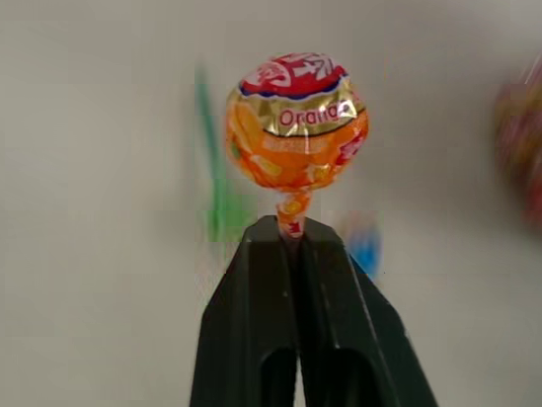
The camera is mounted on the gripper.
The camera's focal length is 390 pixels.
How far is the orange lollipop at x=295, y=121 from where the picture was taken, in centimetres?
7.7 cm.

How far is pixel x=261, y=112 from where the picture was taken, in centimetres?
7.9 cm.

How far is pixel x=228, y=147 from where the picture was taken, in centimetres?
8.5 cm.

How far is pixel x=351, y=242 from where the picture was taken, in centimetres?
18.2 cm.

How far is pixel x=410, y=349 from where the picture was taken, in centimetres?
6.2 cm.

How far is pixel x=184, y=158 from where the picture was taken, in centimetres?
17.0 cm.

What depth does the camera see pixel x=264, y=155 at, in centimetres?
7.8 cm.

